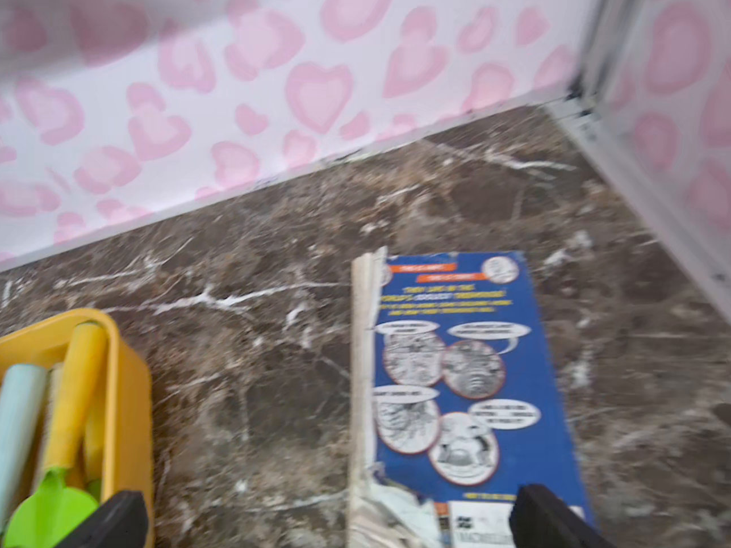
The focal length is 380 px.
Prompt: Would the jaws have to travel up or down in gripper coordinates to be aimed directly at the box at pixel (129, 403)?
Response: down

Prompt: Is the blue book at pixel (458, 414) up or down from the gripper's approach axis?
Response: down

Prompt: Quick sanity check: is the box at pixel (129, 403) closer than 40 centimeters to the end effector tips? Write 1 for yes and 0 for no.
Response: 1

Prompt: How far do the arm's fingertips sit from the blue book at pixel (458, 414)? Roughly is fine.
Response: 17 centimeters

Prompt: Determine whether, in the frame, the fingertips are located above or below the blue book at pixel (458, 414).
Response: below

